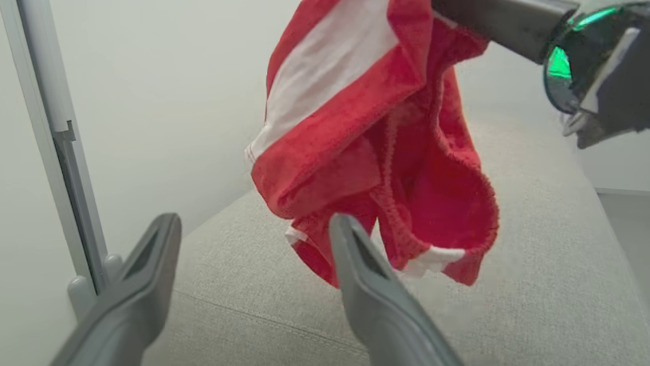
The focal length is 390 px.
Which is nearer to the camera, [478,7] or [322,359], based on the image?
[478,7]

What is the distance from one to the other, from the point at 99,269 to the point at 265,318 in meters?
0.458

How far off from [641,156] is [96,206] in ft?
4.964

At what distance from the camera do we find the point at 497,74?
1.213 m

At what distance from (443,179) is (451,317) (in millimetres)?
165

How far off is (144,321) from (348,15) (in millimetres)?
190

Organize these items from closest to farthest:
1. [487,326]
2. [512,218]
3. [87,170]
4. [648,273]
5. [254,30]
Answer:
[487,326]
[512,218]
[87,170]
[648,273]
[254,30]

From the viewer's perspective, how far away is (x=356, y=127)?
205mm

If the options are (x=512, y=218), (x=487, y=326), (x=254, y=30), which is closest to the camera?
(x=487, y=326)

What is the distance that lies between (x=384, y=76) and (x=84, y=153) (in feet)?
2.000

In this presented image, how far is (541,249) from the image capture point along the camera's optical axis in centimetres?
45.4

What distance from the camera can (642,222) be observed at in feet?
3.827

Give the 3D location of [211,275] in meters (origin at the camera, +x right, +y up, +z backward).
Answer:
(-0.133, -0.109, -0.444)

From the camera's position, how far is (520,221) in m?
0.514

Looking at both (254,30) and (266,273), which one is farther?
(254,30)

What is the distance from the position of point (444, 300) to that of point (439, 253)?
15.5 cm

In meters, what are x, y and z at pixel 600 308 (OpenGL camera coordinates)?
(0.244, -0.112, -0.376)

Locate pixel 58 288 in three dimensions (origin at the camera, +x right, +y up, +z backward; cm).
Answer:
(-44.6, -17.7, -59.2)

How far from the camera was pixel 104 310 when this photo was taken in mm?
69

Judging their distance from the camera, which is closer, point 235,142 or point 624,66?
point 624,66

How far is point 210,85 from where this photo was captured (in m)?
0.941

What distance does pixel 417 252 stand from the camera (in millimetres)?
246

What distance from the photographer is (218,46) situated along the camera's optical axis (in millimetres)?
957
